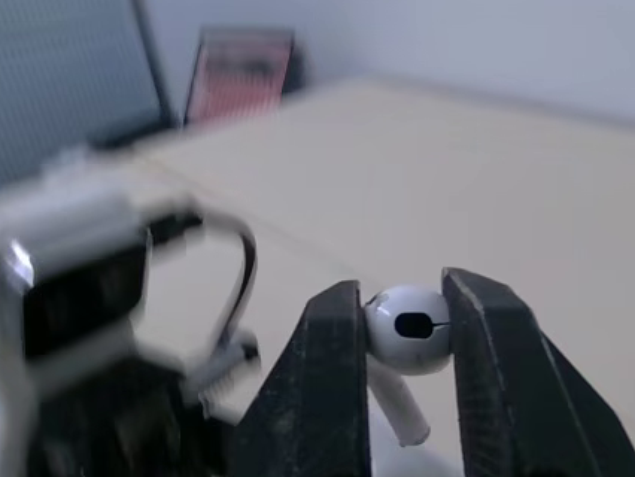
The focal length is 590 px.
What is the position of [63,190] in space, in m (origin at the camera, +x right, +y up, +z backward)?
(-0.076, 0.015, -0.180)

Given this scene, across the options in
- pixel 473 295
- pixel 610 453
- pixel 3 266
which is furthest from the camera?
pixel 3 266

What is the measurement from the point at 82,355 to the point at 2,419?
3.0 centimetres

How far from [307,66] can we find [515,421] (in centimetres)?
99.2

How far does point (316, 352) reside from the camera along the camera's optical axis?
0.240 ft

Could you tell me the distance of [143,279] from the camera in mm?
192

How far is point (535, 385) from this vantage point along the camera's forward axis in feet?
0.217

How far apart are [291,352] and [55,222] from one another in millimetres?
119

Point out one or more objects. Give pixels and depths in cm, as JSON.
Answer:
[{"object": "white earbud", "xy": [409, 330], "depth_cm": 9.3}]

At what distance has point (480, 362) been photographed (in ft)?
0.243

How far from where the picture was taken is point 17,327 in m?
0.169

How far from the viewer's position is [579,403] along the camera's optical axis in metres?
0.065

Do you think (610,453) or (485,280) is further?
(485,280)

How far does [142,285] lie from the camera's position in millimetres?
193

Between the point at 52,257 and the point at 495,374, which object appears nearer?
the point at 495,374

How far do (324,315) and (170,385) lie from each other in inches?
5.30

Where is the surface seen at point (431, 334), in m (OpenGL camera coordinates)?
(0.018, -0.015, -0.093)

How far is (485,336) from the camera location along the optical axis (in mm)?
73
